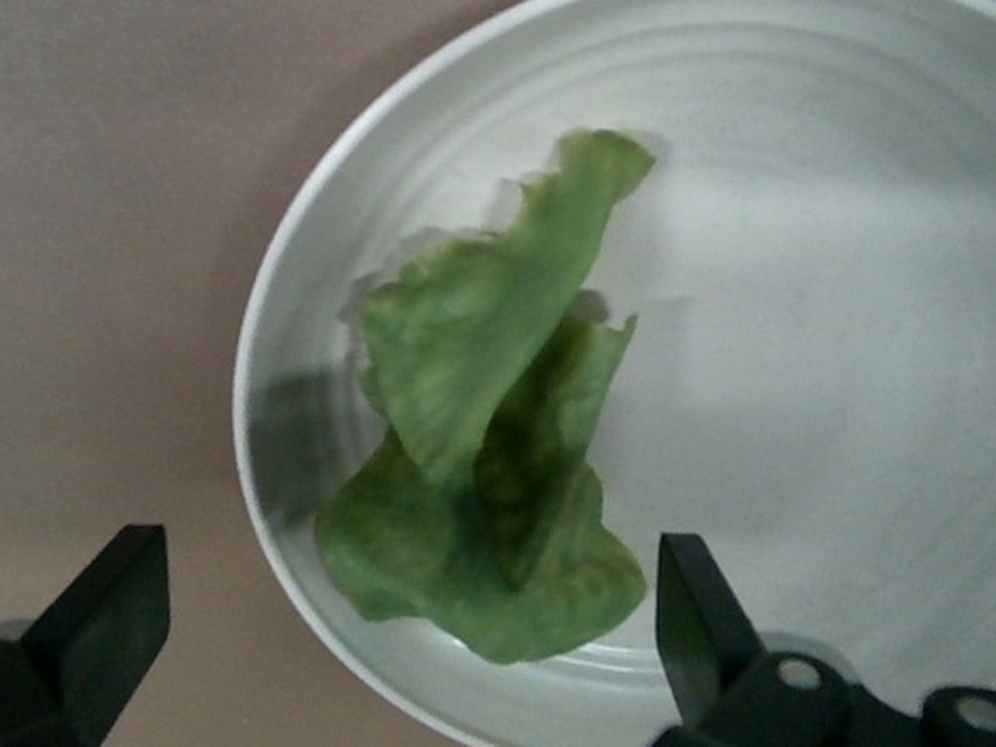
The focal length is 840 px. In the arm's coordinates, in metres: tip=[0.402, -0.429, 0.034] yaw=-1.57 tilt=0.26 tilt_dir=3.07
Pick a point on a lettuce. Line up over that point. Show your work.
Lettuce: pixel (466, 526)
Where the gripper would land: (415, 555)
Offset right in the picture ≈ 0.011 m
Offset up in the picture ≈ 0.008 m
Picture right, in the arm's axes = (cos(yaw), sin(yaw)) = (cos(-1.57), sin(-1.57)) = (0.001, -1.000)
Picture up, in the arm's axes = (-sin(yaw), cos(yaw)) = (1.000, 0.001)
Move = offset right · picture right + offset up · picture up = 0.011 · (0.001, -1.000) + 0.008 · (1.000, 0.001) = (0.008, -0.011) m
Goal = tip + move = (0.402, -0.429) + (0.008, -0.011) = (0.410, -0.440) m
Distance to move = √(0.008² + (-0.011)²) = 0.014 m
Lined up already (within 0.02 m)? 0.014 < 0.02, so yes
